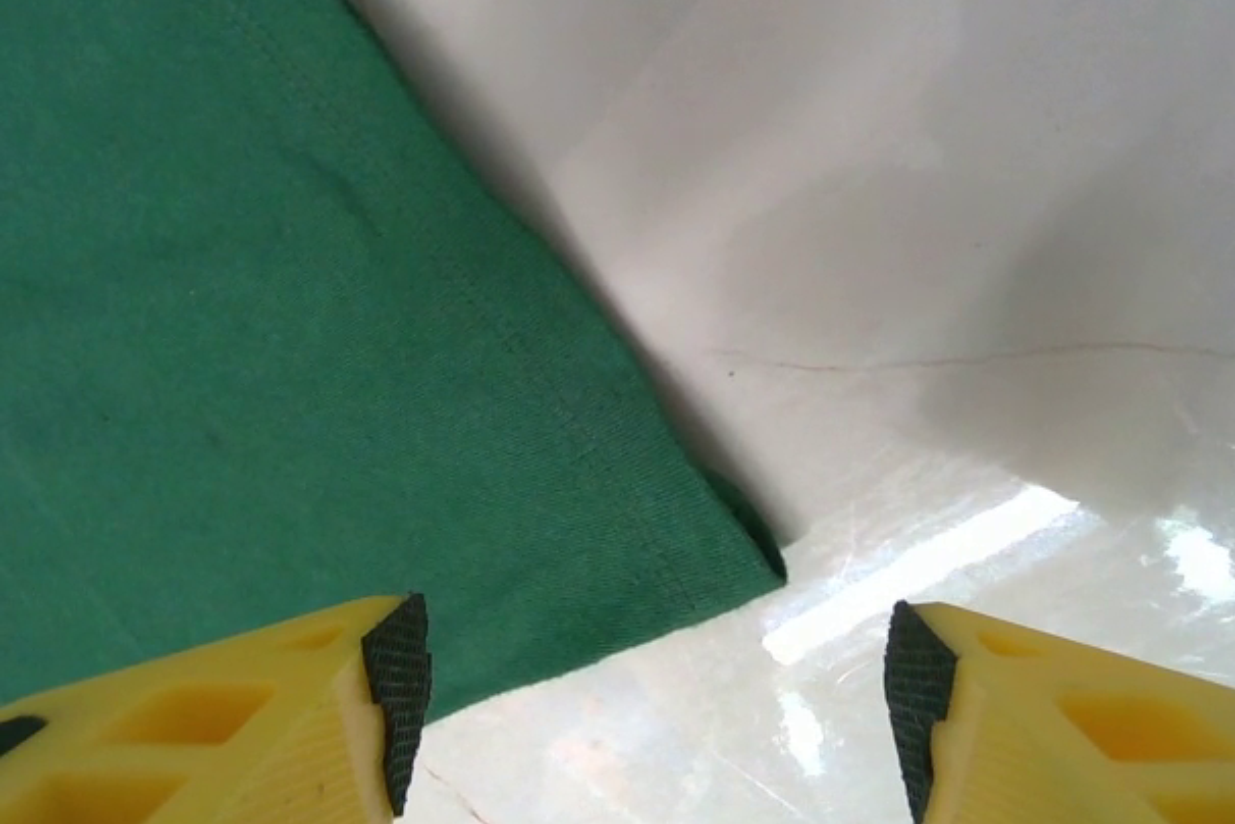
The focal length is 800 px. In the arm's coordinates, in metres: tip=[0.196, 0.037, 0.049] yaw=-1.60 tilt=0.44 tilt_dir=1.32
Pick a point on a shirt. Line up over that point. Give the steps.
Shirt: at (245, 270)
Going straight down, the gripper lands at: (766, 476)
Gap right in the picture ≈ -0.111 m
Gap up in the picture ≈ 0.022 m
Picture right, in the arm's axes = (cos(yaw), sin(yaw)) = (cos(-1.60), sin(-1.60)) = (-0.029, -1.000)
Picture up, in the arm's axes = (-sin(yaw), cos(yaw)) = (1.000, -0.029)
Move = gap right × picture right + gap up × picture up = -0.111 × (-0.029, -1.000) + 0.022 × (1.000, -0.029) = (0.025, 0.110) m
New position = tip + move = (0.196, 0.037) + (0.025, 0.110) = (0.221, 0.147) m
Distance to move = √(0.025² + 0.110²) = 0.113 m
Already lined up (within 0.02 m)? 0.113 ≥ 0.02, so no
